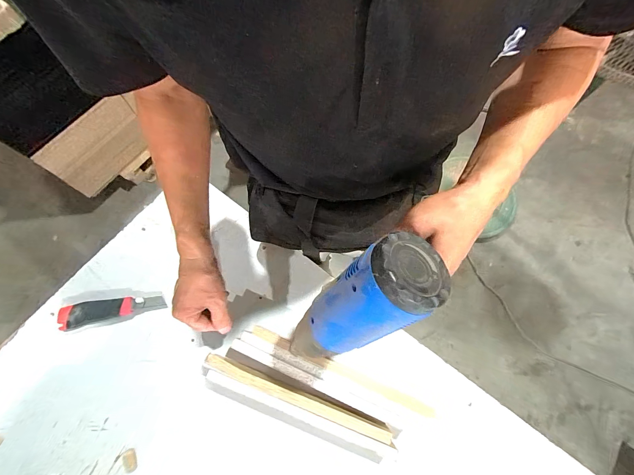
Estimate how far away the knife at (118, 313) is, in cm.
51.0
